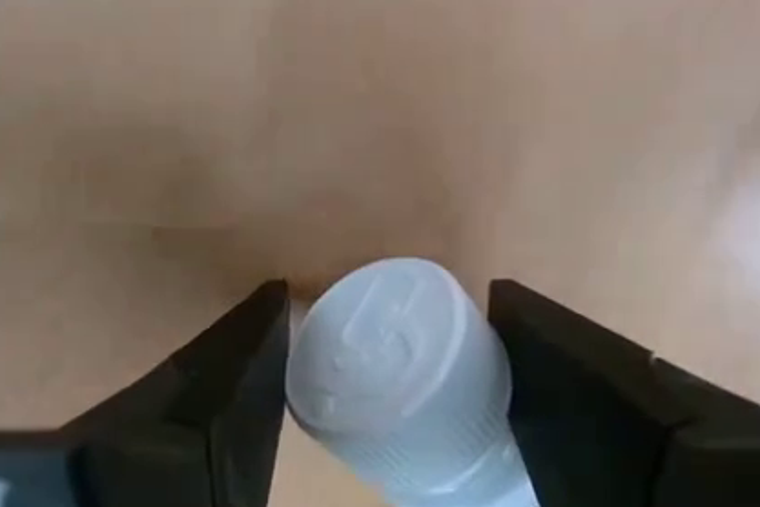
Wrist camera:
Say whether the white cap at [396, 374] is less than 6 centimetres from the pincer tips. Write 1 for yes and 0 for no. 1
